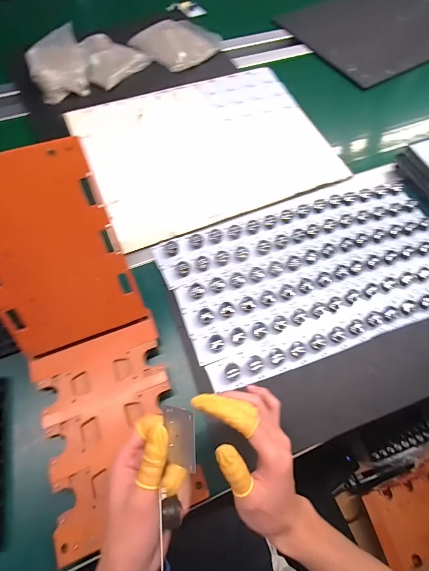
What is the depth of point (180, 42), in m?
0.752
